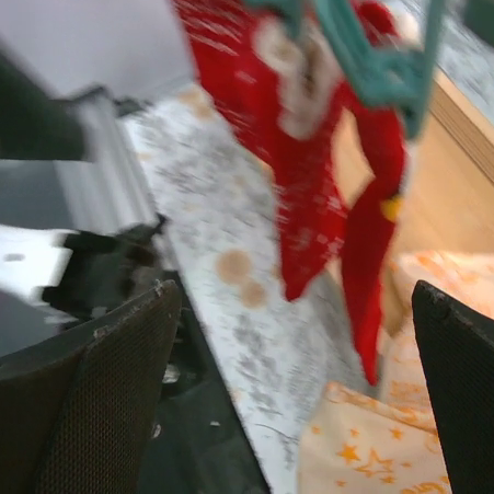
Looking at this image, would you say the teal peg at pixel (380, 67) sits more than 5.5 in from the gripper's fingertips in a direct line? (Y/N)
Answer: N.
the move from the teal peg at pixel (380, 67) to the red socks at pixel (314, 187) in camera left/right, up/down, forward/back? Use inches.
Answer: 1 in to the left, 1 in down and 4 in forward.
